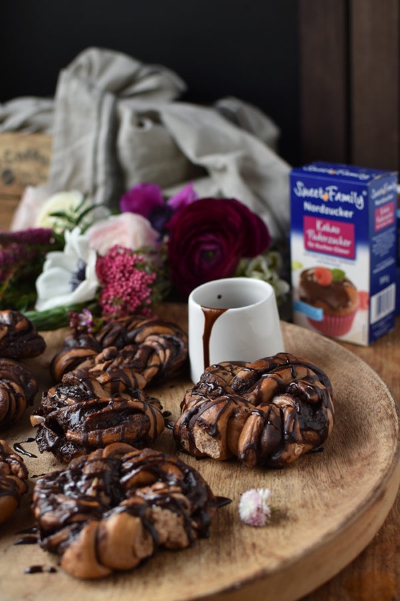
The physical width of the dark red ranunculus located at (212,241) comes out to 0.08 m.
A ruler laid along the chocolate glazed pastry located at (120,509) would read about 0.09 m.
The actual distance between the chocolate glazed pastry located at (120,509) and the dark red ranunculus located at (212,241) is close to 0.29 m.
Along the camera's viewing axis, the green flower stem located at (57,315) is 0.77 m out.
